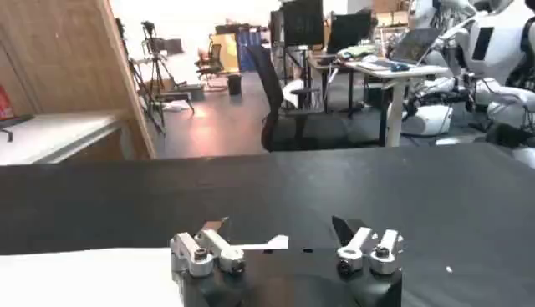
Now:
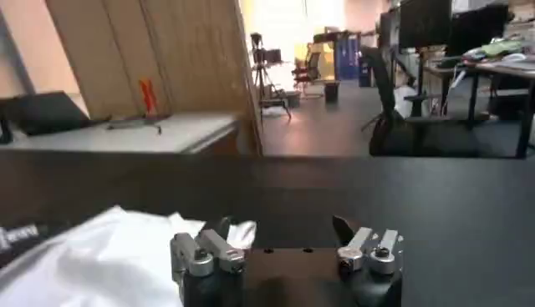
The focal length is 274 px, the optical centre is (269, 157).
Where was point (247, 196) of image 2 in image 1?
[98, 207]
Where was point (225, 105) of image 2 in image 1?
[103, 103]
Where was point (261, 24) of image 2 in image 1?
[154, 11]
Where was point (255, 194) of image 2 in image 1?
[107, 204]
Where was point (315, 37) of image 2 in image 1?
[217, 28]
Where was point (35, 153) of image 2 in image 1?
out of view
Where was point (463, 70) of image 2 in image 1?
[336, 67]
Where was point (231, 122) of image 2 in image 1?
[110, 123]
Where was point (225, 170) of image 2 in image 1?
[82, 181]
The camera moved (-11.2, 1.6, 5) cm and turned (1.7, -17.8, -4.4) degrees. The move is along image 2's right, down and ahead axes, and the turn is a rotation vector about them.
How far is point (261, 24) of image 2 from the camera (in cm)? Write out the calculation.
Match in image 1: (154, 11)
Lens distortion: small
Without the rotation = (154, 11) rotated by (-1.7, 17.8, 4.4) degrees = (256, 26)
Disparity in x = 256 − 261 = -5 px, too small to triangulate
Depth by eye ≈ 530.8 cm
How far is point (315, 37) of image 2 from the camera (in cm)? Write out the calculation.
Match in image 1: (217, 28)
Lens distortion: small
Without the rotation = (217, 28) rotated by (-1.7, 17.8, 4.4) degrees = (313, 38)
Disparity in x = 313 − 315 = -2 px, too small to triangulate
Depth by eye ≈ 554.6 cm
